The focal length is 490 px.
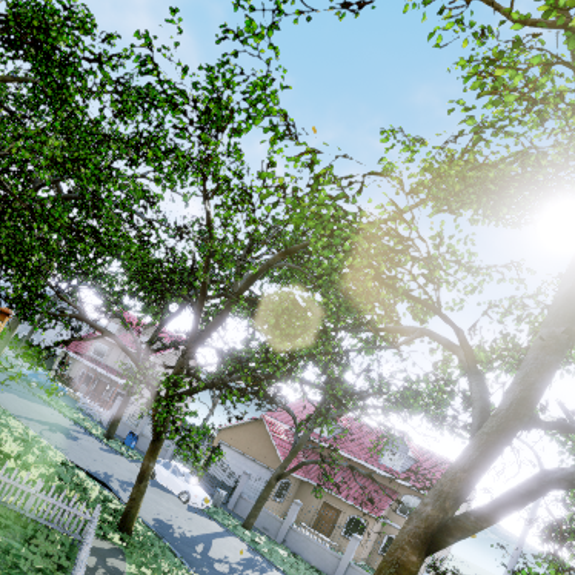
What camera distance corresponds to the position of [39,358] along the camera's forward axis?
12.1 m

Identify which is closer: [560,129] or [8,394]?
[560,129]

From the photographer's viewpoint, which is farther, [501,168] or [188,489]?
[188,489]

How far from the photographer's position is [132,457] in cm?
2904

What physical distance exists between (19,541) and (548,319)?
11781 millimetres

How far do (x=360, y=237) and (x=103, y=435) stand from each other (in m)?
28.9

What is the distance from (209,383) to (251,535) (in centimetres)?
1252

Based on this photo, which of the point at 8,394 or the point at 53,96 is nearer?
the point at 53,96

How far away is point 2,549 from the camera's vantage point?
9588 mm

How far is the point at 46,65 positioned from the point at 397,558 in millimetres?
14512

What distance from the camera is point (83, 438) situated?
1063 inches

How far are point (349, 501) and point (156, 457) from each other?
21749mm

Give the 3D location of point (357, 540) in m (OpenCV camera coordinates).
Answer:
(3.52, 13.22, 25.02)

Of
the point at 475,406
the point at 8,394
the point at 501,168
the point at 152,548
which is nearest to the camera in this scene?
the point at 475,406

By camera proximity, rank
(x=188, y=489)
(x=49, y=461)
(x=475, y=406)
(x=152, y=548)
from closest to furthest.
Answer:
1. (x=475, y=406)
2. (x=152, y=548)
3. (x=49, y=461)
4. (x=188, y=489)

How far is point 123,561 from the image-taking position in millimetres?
12788

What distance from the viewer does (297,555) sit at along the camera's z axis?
25.6m

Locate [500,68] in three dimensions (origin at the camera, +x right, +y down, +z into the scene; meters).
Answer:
(2.57, -2.67, 7.00)

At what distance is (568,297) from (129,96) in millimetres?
12528

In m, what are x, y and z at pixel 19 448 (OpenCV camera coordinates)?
(-10.84, 6.48, 17.87)

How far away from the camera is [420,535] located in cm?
634

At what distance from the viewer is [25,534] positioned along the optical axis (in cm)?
1089

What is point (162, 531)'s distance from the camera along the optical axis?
17.7 m
